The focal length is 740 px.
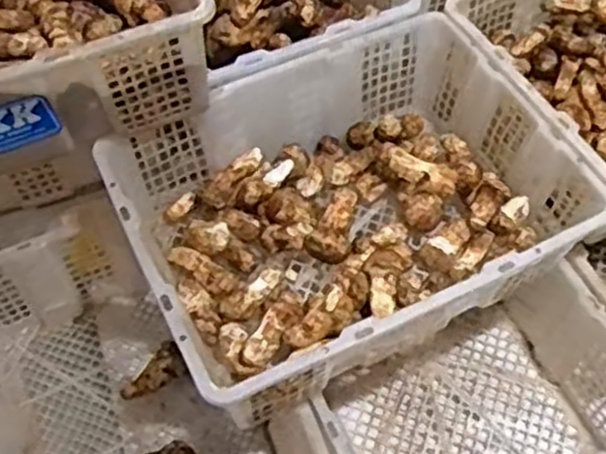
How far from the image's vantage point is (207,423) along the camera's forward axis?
3.322 ft

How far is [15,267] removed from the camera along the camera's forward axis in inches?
38.71

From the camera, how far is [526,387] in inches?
40.43

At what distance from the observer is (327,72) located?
3.056 ft

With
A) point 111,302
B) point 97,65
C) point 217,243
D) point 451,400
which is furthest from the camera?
point 111,302

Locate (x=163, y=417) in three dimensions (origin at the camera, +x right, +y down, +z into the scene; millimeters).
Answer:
(-183, 247, 1004)

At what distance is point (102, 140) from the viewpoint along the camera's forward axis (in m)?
0.838

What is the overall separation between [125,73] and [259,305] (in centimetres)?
30.4

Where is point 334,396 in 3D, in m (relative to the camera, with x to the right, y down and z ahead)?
(0.042, 0.224, 1.019)

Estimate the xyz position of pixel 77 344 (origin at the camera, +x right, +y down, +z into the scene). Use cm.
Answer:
(-31.6, 16.1, 106.3)

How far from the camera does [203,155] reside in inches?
37.55

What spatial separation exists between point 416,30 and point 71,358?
65.1cm

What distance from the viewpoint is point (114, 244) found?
1053mm

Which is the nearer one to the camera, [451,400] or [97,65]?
[97,65]

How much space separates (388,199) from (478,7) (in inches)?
11.43

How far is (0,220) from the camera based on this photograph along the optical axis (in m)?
1.008

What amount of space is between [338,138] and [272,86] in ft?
0.487

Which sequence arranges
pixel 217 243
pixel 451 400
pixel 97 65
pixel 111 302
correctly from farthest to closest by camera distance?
pixel 111 302
pixel 451 400
pixel 217 243
pixel 97 65

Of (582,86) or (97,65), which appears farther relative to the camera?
(582,86)

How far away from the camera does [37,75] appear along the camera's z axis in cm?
69.9

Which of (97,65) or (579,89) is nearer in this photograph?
(97,65)

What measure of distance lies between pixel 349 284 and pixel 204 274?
0.180 meters

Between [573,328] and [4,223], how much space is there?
0.753 meters
